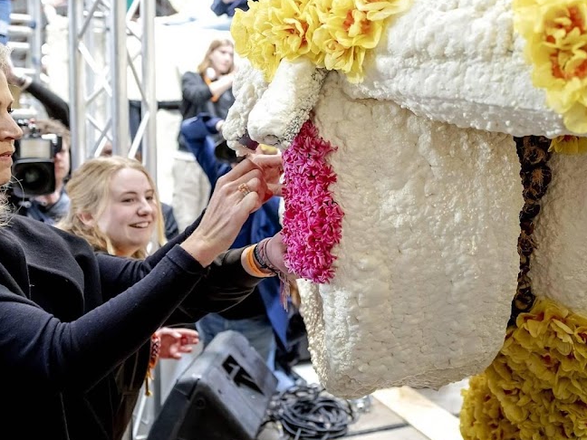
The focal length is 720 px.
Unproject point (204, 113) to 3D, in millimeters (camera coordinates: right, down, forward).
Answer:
(-494, -589, 3955)

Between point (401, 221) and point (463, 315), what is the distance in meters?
0.19

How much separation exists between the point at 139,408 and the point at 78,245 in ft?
6.30

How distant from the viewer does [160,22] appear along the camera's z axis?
675 centimetres

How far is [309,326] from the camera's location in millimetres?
1314

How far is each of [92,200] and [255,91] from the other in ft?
4.51

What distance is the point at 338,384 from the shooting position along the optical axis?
4.02 feet

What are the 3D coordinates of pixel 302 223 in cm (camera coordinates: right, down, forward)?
(1, 0, 116)

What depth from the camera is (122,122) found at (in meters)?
3.15

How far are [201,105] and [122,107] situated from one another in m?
1.29

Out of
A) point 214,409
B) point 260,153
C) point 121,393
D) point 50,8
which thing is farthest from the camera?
point 50,8

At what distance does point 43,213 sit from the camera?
3.39 meters

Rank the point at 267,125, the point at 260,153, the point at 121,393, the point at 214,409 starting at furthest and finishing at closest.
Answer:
the point at 214,409 → the point at 121,393 → the point at 260,153 → the point at 267,125

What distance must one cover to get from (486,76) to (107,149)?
9.89 ft

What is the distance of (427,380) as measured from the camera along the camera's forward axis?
1274 mm

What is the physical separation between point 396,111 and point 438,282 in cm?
27

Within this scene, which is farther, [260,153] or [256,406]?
[256,406]

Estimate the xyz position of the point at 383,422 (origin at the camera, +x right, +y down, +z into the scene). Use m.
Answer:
(0.48, 1.08, 3.86)

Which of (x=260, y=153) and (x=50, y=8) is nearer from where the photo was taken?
(x=260, y=153)

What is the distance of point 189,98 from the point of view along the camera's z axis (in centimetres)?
439

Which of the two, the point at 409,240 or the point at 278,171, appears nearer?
the point at 409,240

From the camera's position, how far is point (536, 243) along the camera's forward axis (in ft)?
3.99

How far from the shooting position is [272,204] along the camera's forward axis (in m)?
3.44
